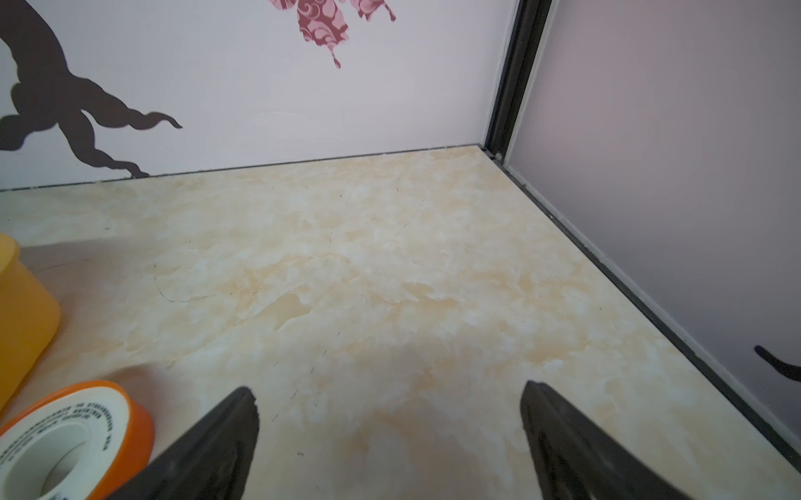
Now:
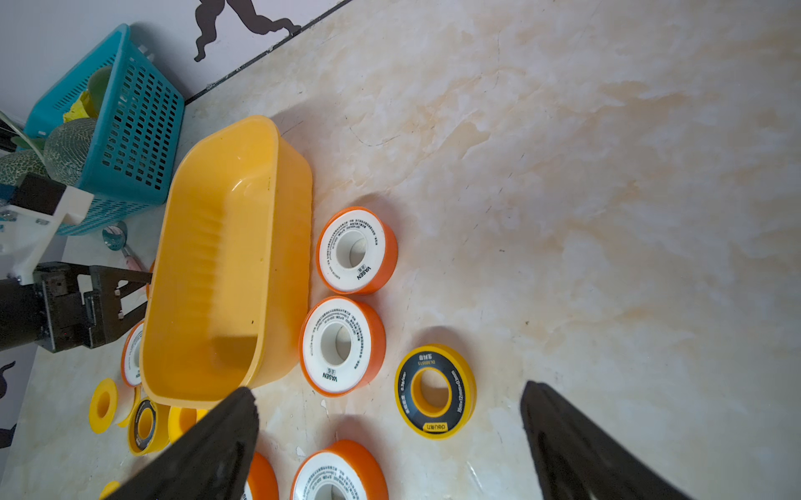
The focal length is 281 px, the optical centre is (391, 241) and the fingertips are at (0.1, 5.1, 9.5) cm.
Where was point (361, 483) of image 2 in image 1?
out of view
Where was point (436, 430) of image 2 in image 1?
out of view
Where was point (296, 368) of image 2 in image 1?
out of view
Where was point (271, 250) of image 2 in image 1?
out of view
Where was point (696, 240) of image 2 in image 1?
[479, 433]
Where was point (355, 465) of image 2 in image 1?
out of view
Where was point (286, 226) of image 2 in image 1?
out of view
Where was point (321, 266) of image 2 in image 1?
out of view
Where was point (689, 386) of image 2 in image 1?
out of view
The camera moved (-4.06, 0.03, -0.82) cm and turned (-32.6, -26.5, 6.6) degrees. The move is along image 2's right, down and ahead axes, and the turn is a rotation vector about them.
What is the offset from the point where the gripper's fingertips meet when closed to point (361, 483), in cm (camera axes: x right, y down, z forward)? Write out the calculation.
Same point in image 1: out of view, so can't triangulate
Estimated depth ~ 19.5 cm
Right of the camera ~ -2.1 cm
Down from the camera ~ 15.7 cm
Offset = (right, down, depth) - fingertips = (-2.1, 15.7, 19.5) - (0.1, 5.1, 9.5) = (-2.2, 10.6, 10.0) cm
Between the fingers? no
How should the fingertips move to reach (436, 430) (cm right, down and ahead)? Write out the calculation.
Same point in image 1: out of view, so can't triangulate
Estimated depth ~ 19.0 cm
Right of the camera ~ 3.0 cm
Down from the camera ~ 11.9 cm
Offset = (right, down, depth) - fingertips = (3.0, 11.9, 19.0) - (0.1, 5.1, 9.5) = (2.9, 6.8, 9.5) cm
Between the fingers? no
